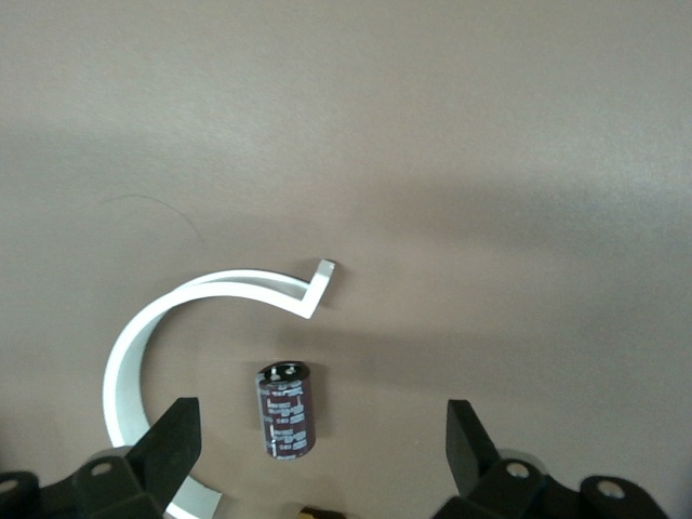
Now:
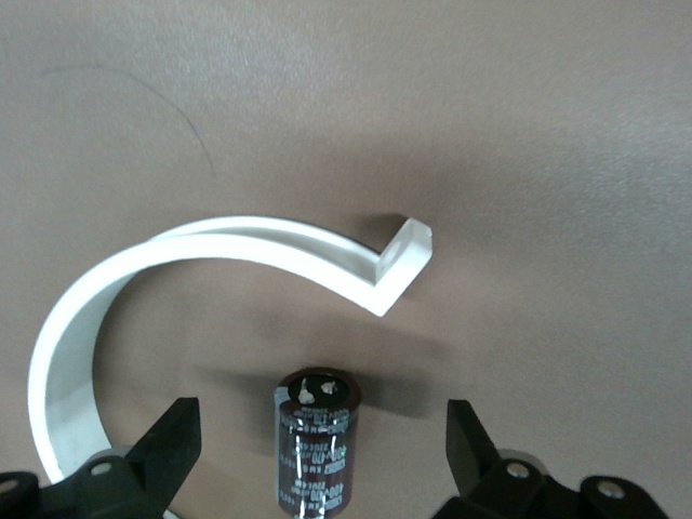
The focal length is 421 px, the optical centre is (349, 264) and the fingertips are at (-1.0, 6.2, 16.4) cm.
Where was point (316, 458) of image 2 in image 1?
[284, 413]
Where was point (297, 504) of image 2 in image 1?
[277, 447]
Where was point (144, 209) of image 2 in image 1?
[165, 274]
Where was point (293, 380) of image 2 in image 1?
[268, 369]
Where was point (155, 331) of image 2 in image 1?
[178, 350]
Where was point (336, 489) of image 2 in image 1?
[301, 434]
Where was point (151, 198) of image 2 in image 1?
[169, 267]
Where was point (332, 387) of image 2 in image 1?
[292, 370]
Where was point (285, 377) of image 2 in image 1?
[264, 368]
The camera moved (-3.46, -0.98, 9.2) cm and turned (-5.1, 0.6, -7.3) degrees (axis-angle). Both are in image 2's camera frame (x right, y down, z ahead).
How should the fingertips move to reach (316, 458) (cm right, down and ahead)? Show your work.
Match in image 1: (284, 413)
Lens distortion: small
Corrected for the turn = (284, 413) rotated by (5.1, -0.6, 7.3) degrees = (266, 363)
Shift in y = 363 - 458 = -95 px
Pixels from centre = 363 - 264 = 99 px
Depth = (focal length * move down - pixels from centre * move ahead) / shift = (421 * (-0.98) - 99 * 9.2) / (-95) = (-412.58 - 910.8) / (-95) = -1323.38 / (-95) = 13.9 cm
Right of the camera = (x - centre x) * depth / focal length = (316 - 349) * 13.9 / 421 = -1.1 cm
Down from the camera = (y - centre y) * depth / focal length = (458 - 264) * 13.9 / 421 = 6.4 cm
From the fingertips = (right, down, depth) - fingertips = (-1.1, 6.4, 13.9) - (-1.0, 6.2, 16.4) = (-0.1, 0.2, -2.5) cm
Is that point where the fingertips would close? maybe
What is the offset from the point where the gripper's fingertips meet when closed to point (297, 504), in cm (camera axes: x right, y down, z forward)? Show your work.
Match in image 1: (277, 447)
Lens distortion: small
Corrected for the turn = (277, 447) rotated by (5.1, -0.6, 7.3) degrees = (255, 394)
Shift in y = 394 - 504 = -110 px
Pixels from centre = 394 - 264 = 130 px
Depth = (focal length * move down - pixels from centre * move ahead) / shift = (421 * (-0.98) - 130 * 9.2) / (-110) = (-412.58 - 1196) / (-110) = -1608.58 / (-110) = 14.6 cm
Right of the camera = (x - centre x) * depth / focal length = (297 - 349) * 14.6 / 421 = -1.8 cm
Down from the camera = (y - centre y) * depth / focal length = (504 - 264) * 14.6 / 421 = 8.3 cm
From the fingertips = (right, down, depth) - fingertips = (-1.8, 8.3, 14.6) - (-1.0, 6.2, 16.4) = (-0.8, 2.1, -1.8) cm
Is that point where the fingertips would close? no
